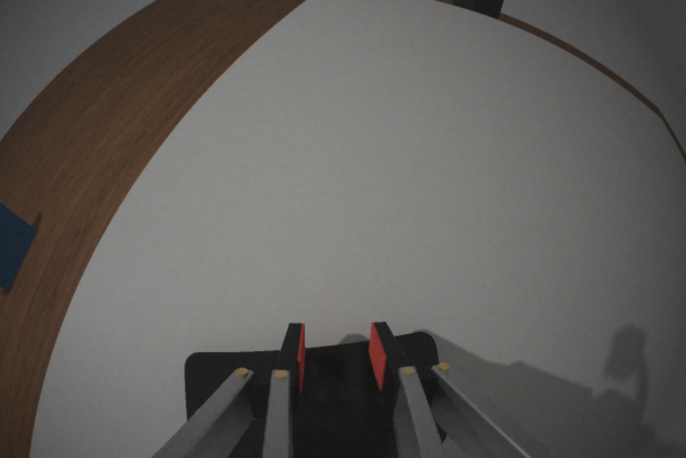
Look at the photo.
Operator: What's the remaining forward stroke to the spot at (374, 312), in inches?
Robot: 1.0
Operator: What's the remaining forward stroke to the spot at (96, 344), in inches?
Robot: 0.3
Operator: What's the remaining forward stroke to the spot at (239, 308), in inches?
Robot: 1.1
Operator: What's the horizontal offset of the phone from the tool tip in this view, in inches?
Robot: left 0.2
Operator: Distance and direction, both horizontal and vertical, from the gripper's aim to the spot at (96, 344), in inches?
Robot: left 7.1, then down 1.3
